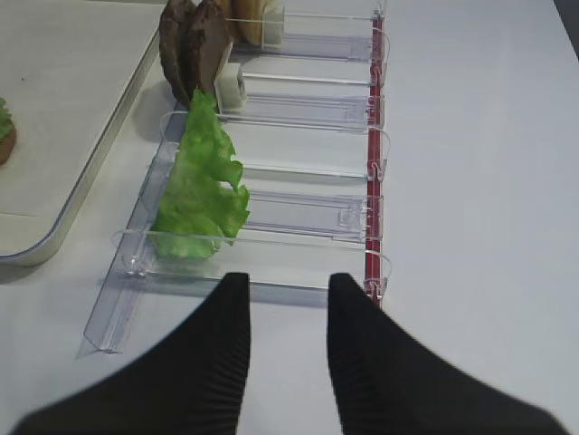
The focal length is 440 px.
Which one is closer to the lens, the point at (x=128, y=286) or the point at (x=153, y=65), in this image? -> The point at (x=128, y=286)
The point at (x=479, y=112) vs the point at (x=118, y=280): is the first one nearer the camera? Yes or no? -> No
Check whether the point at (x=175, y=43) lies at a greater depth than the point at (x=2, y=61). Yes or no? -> No
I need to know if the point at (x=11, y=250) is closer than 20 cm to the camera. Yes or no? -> No
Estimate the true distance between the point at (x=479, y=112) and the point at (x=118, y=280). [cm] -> 30.7 cm
